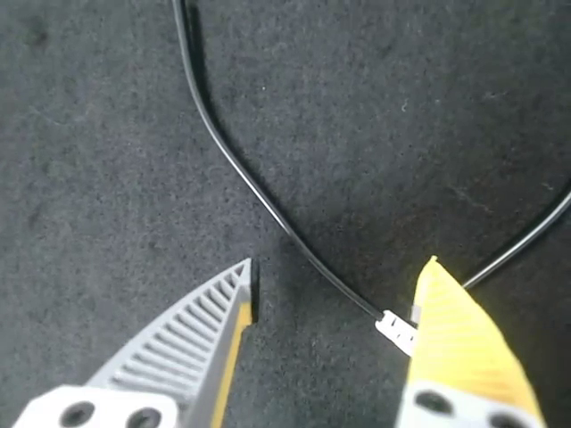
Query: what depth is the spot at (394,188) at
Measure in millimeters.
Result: Close to 135 millimeters.
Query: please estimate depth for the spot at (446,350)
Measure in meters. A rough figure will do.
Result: The spot at (446,350) sits about 0.09 meters away.
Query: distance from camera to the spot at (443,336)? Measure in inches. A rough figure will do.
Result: About 4 inches.
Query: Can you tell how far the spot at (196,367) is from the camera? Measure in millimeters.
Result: The depth is 84 millimeters.
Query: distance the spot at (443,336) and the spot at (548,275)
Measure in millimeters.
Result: About 66 millimeters apart.
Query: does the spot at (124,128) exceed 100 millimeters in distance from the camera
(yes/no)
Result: Yes
